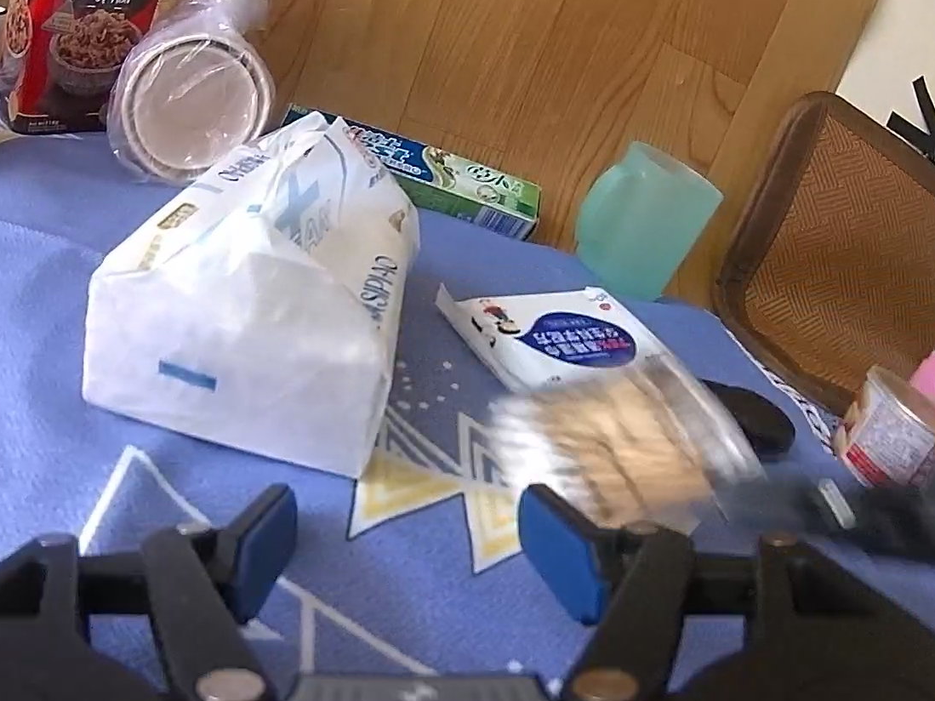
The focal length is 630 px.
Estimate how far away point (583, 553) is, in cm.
10.4
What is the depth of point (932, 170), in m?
0.47
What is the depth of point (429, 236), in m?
0.39
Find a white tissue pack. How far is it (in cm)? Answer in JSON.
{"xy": [250, 311], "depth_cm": 15.2}
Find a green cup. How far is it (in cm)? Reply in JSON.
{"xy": [646, 222], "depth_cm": 41.8}
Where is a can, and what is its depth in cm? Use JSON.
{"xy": [905, 439], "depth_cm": 27.9}
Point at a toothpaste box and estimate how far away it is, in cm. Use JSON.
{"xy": [454, 175], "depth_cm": 44.8}
